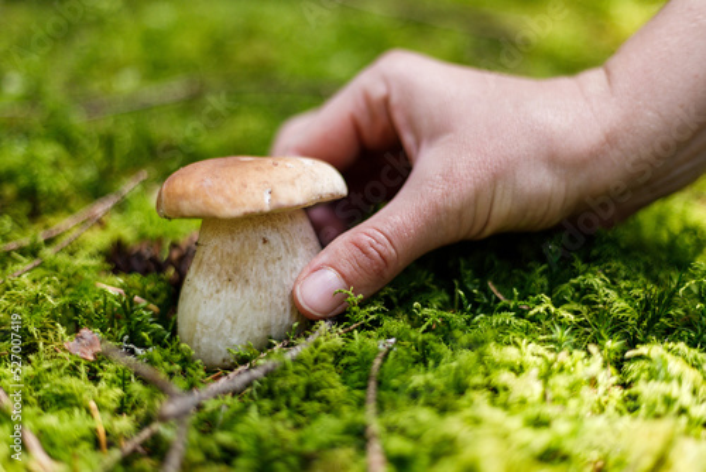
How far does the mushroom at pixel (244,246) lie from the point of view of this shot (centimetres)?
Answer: 22.2
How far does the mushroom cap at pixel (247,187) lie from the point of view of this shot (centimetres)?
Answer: 19.6
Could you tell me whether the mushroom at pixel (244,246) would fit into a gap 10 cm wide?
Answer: yes
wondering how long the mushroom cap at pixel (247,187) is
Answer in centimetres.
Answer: 6.1
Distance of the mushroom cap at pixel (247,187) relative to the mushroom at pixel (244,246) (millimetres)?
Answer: 33
